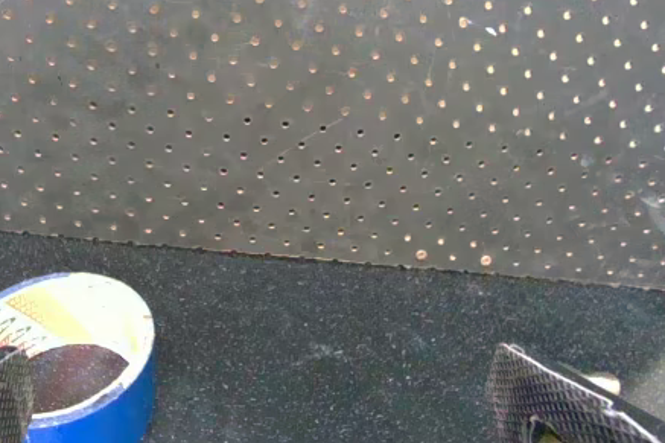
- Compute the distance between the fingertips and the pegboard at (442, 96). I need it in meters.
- Around 0.276 m, I'd say.
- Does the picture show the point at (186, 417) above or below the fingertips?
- The point at (186, 417) appears below the fingertips in the picture.
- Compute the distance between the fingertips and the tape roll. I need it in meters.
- Around 0.207 m, I'd say.
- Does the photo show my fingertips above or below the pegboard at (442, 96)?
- The fingertips appear below the pegboard at (442, 96) in the photo.
